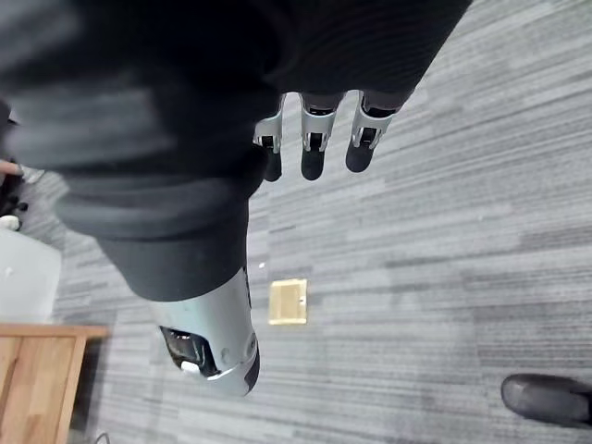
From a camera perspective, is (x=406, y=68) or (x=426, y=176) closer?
(x=406, y=68)

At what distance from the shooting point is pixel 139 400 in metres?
1.045

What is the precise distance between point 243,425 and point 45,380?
0.718m

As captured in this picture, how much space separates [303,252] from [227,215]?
2.451 ft

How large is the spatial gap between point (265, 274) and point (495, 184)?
2.021ft

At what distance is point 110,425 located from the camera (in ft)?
3.618

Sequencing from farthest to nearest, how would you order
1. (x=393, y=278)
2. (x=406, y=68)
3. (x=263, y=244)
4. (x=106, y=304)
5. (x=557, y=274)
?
(x=106, y=304)
(x=263, y=244)
(x=393, y=278)
(x=557, y=274)
(x=406, y=68)

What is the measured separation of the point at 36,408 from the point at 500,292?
4.454 ft

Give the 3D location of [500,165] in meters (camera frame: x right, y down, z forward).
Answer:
(0.445, -0.139, 0.584)

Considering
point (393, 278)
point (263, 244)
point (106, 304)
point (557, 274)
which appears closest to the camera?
point (557, 274)

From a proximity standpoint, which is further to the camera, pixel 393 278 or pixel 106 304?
pixel 106 304

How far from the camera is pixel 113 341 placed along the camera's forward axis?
1250mm

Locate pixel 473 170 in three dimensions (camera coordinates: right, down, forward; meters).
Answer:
(0.403, -0.133, 0.610)

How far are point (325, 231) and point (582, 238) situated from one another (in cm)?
50.9

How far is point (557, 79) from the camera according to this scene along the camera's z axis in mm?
566

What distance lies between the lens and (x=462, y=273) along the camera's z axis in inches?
22.61

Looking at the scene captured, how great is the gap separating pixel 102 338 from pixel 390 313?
1333mm

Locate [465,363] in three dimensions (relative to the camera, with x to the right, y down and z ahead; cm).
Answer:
(34.1, 25.2, 53.6)

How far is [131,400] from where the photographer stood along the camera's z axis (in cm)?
106.9

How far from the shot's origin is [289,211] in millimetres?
872

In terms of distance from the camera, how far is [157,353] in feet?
3.460

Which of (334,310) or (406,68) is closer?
(406,68)

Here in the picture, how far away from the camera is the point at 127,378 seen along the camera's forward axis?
1.122 meters
